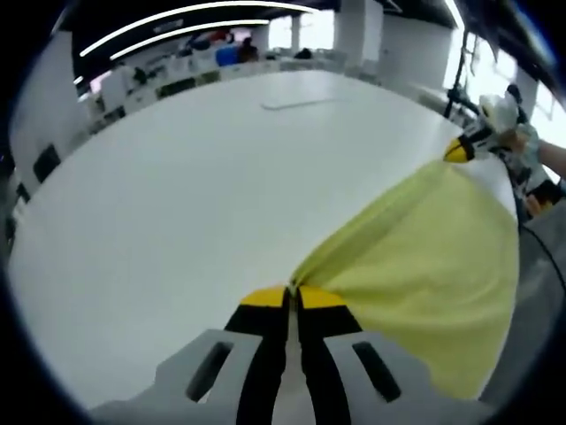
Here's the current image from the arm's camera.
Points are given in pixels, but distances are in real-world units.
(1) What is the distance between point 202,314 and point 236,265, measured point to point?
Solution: Just about 4.9 cm.
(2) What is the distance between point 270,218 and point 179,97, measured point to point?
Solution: Just about 72.7 cm.
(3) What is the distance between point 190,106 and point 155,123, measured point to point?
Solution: Just about 12.0 cm.
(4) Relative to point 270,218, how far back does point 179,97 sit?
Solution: Point 179,97 is farther by 38.7 cm.
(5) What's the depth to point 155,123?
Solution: About 37.5 cm.
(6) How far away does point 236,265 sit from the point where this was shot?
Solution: About 14.0 cm.
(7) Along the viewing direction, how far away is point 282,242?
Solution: Close to 15.6 cm.
